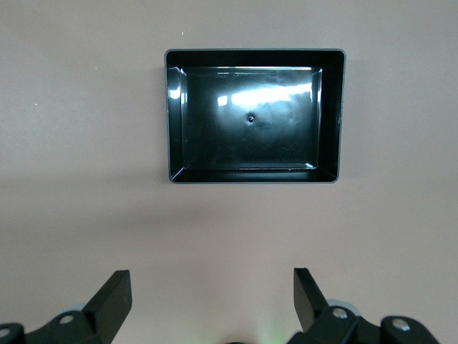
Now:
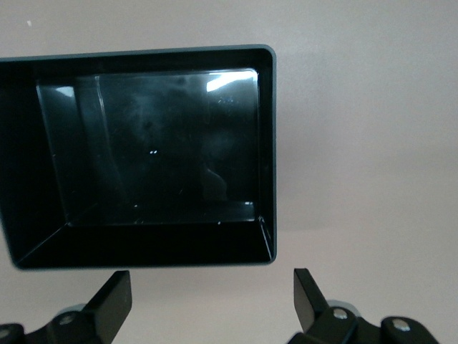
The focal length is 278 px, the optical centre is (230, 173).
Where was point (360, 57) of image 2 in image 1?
[384, 64]
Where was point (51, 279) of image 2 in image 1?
[163, 210]
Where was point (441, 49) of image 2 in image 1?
[433, 62]
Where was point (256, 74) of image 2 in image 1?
[321, 71]
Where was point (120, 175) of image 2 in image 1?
[226, 134]
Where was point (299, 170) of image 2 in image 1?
[344, 135]
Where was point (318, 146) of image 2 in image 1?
[357, 119]
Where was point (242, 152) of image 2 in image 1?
[309, 121]
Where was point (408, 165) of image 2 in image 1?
[414, 134]
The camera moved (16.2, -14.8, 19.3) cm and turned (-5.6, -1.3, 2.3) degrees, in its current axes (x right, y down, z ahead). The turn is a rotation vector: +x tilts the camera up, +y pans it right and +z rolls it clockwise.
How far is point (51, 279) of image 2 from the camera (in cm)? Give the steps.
Match in image 1: (163, 210)
Lens distortion: small
With the camera's turn undone = (163, 210) rotated by (5.6, 1.3, -2.3) degrees = (171, 185)
Parallax in x = 171 − 51 = 120 px
Pixels from centre = 171 − 230 = -59 px
Depth = (focal length × move right − pixels from centre × move ahead) ÷ parallax = (278 × 16.2 − (-59) × 19.3) ÷ 120 = (4503.6 − (-1138.7)) ÷ 120 = 5642.3 ÷ 120 = 47.0 cm
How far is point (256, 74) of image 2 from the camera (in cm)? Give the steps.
Match in image 1: (321, 71)
Lens distortion: small
With the camera's turn undone = (321, 71) rotated by (5.6, 1.3, -2.3) degrees = (327, 34)
Parallax in x = 327 − 256 = 71 px
Pixels from centre = 327 − 230 = 97 px
Depth = (focal length × move right − pixels from centre × move ahead) ÷ parallax = (278 × 16.2 − 97 × 19.3) ÷ 71 = (4503.6 − 1872.1) ÷ 71 = 2631.5 ÷ 71 = 37.1 cm
